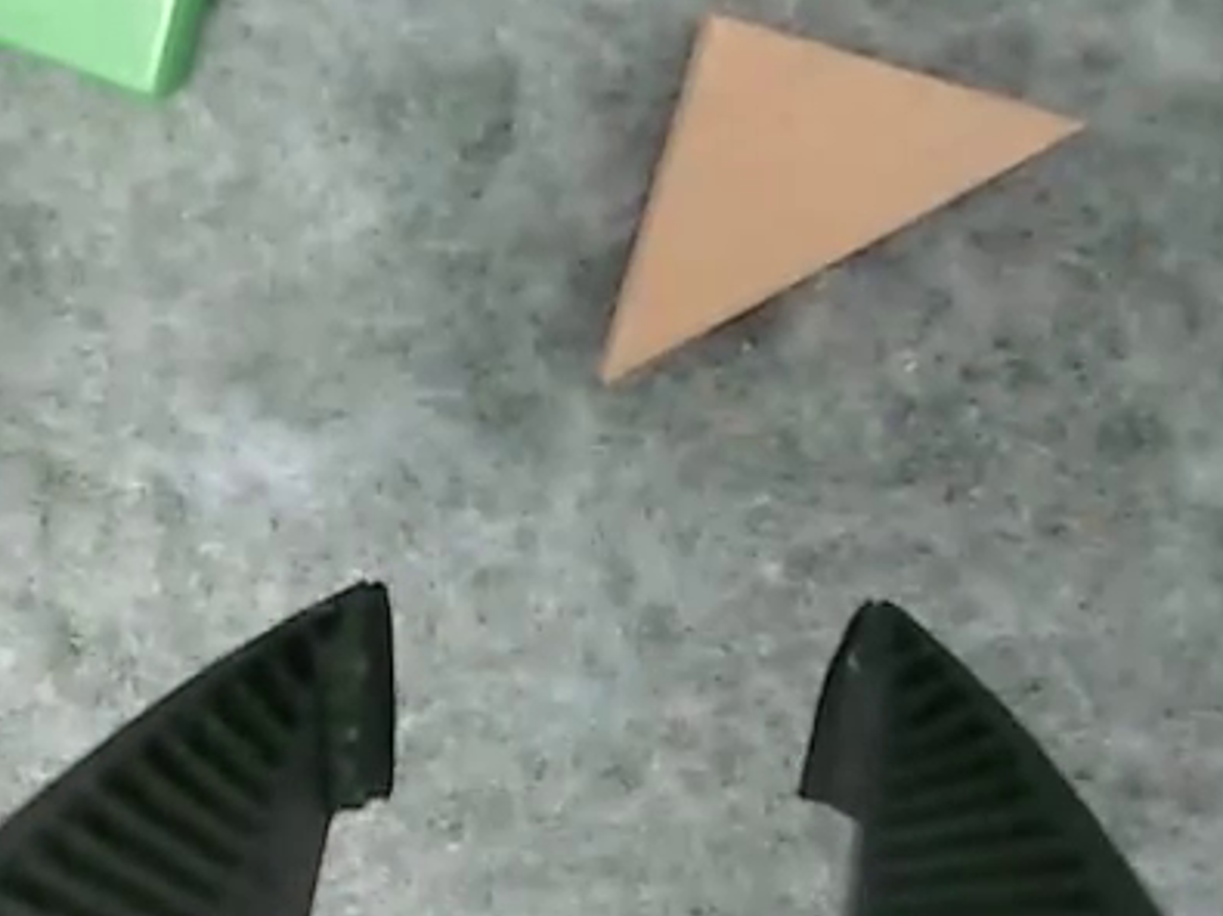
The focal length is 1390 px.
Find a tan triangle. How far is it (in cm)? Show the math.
Pixel: (809, 177)
Edge pixels: (715, 17), (845, 257)
Size in the image = sqrt((845 - 715)^2 + (257 - 17)^2) = 273 px
Physical size: about 2.5 cm
Depth = focal length * physical size / size in the image = 1390 * 2.5 / 273 = 12.7 cm
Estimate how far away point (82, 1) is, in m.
0.127
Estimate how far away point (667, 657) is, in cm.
14.6
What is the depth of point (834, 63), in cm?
12.3
